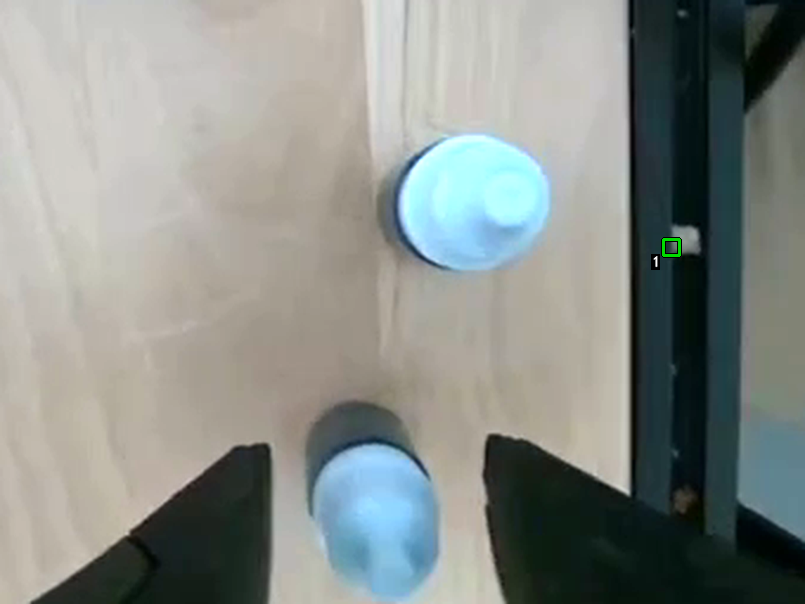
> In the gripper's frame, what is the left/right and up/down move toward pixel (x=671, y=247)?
Slide 5.5 cm right and 2.2 cm up.
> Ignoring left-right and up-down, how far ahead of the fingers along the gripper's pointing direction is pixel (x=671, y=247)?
Close to 3.6 cm.
